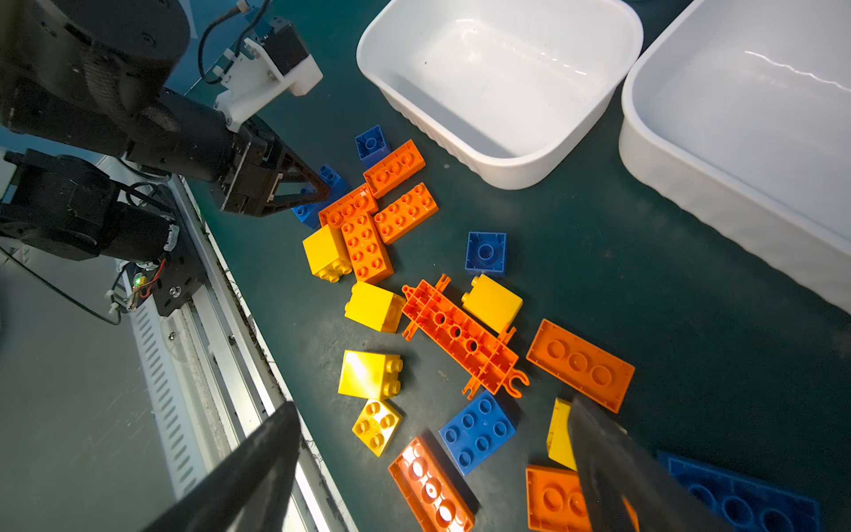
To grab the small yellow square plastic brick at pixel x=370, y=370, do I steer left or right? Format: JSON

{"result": "left"}

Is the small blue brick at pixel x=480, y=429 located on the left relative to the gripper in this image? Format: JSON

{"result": false}

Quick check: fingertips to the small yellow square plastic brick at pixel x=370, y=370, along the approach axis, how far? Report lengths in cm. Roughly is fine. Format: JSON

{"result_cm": 11}

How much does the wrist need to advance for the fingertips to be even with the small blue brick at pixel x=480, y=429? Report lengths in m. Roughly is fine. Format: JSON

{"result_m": 0.07}

